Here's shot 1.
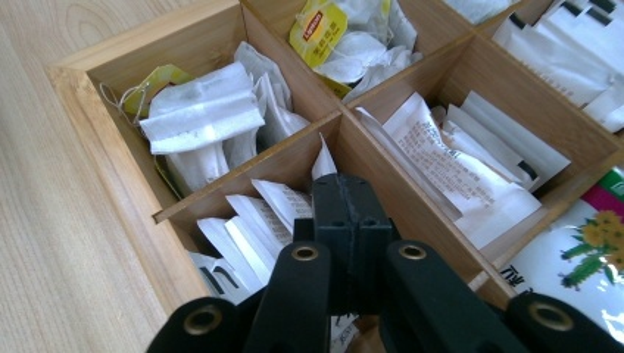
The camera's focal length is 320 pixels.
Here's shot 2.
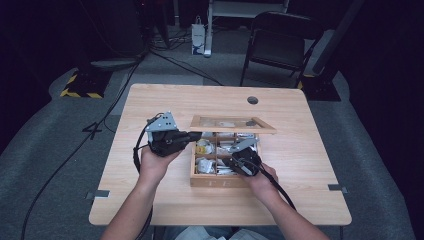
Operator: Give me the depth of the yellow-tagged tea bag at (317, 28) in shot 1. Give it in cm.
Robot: 14.9 cm
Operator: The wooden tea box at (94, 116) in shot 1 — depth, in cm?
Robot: 11.0 cm
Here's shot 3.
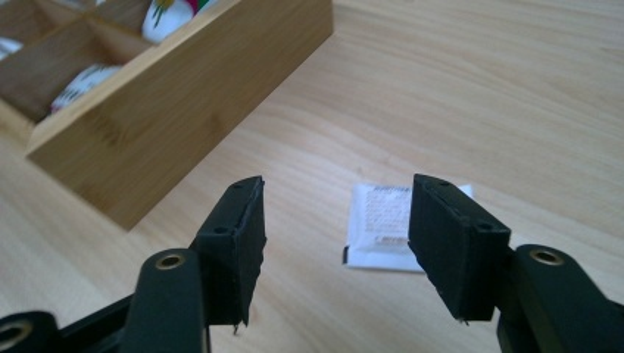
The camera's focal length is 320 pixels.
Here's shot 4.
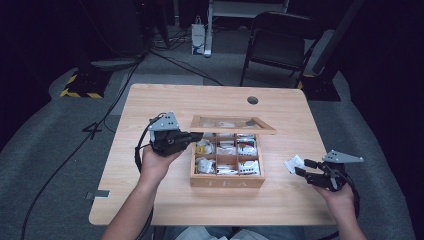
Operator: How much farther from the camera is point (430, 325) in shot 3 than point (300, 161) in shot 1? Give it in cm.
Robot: 2.7 cm
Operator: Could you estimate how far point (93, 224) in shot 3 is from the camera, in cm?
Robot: 19.5 cm
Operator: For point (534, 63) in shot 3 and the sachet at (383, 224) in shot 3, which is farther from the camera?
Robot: point (534, 63) in shot 3
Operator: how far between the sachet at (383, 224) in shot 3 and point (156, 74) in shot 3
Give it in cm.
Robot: 14.0 cm
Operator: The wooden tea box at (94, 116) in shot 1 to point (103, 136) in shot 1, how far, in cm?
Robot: 0.9 cm
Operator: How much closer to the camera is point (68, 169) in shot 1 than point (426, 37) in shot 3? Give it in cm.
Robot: 8.4 cm
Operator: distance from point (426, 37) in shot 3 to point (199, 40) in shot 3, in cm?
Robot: 18.6 cm
